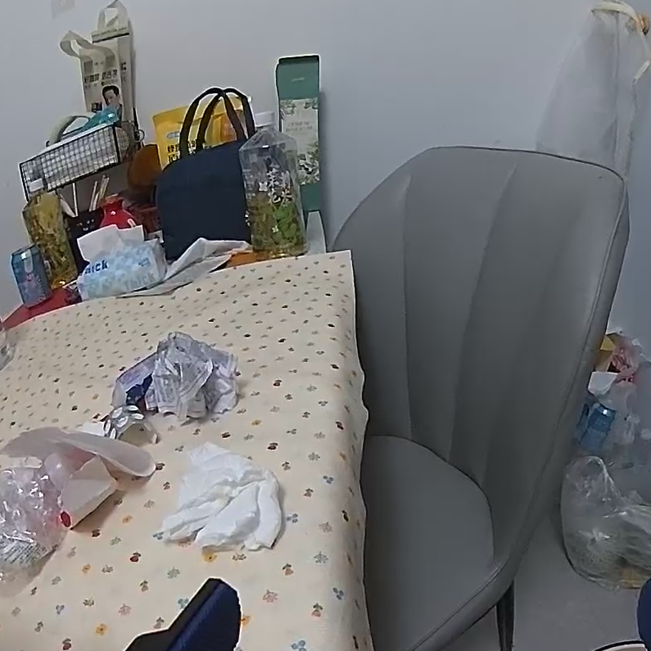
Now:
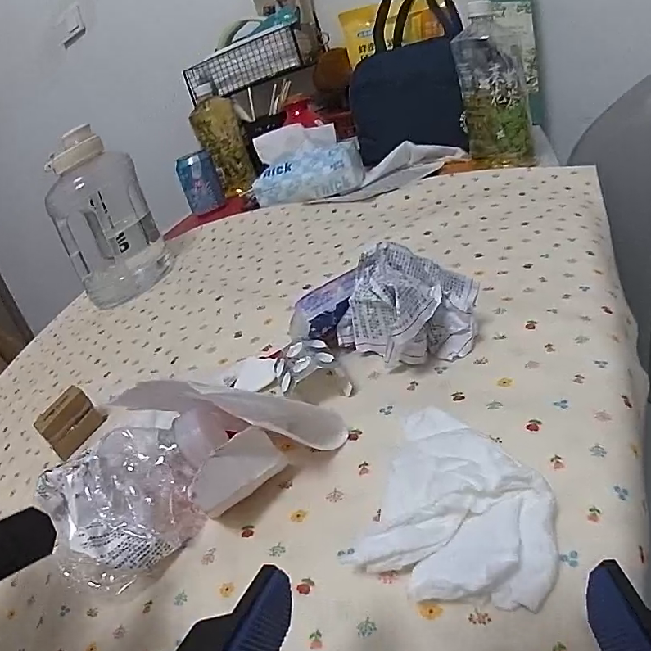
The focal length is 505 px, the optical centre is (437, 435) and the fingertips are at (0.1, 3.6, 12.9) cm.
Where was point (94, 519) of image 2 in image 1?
out of view
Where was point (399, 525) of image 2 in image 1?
[185, 507]
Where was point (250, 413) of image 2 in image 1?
[95, 448]
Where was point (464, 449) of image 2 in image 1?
[226, 462]
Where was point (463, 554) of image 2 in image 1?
[223, 518]
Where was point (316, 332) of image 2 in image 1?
[130, 399]
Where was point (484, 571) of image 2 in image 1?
[235, 523]
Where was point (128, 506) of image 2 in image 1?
[15, 522]
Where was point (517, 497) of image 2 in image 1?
[255, 484]
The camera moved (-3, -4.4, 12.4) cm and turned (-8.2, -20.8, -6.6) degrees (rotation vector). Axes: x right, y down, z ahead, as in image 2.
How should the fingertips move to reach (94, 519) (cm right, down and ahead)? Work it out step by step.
In image 1: out of view, so can't triangulate
Depth ≈ 19.1 cm
Right of the camera ≈ -15.8 cm
Down from the camera ≈ 3.9 cm
From the fingertips = (right, down, depth) - fingertips = (-15.8, 3.9, 19.1) - (0.1, 3.6, 12.9) = (-15.9, 0.3, 6.2) cm
Would closing now pinch that exact spot? no
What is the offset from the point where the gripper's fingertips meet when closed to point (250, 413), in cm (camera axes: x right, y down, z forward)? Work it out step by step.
In image 1: (95, 448)
Lens distortion: too large to triangulate
Depth ≈ 19.8 cm
Right of the camera ≈ -7.7 cm
Down from the camera ≈ -0.9 cm
From the fingertips = (right, down, depth) - fingertips = (-7.7, -0.9, 19.8) - (0.1, 3.6, 12.9) = (-7.8, -4.5, 6.9) cm
Would closing now pinch that exact spot? no
